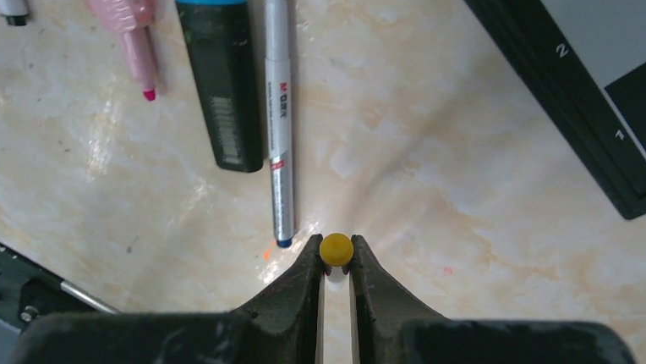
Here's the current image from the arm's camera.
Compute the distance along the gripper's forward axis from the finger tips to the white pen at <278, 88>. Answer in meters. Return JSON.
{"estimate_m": 0.047}
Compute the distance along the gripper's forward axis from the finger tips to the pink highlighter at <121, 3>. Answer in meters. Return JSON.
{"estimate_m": 0.065}
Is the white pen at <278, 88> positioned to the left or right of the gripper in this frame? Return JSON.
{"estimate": "left"}
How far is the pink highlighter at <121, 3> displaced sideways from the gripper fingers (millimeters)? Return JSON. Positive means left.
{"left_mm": 84}
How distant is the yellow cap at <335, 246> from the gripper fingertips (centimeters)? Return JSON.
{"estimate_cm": 2.5}
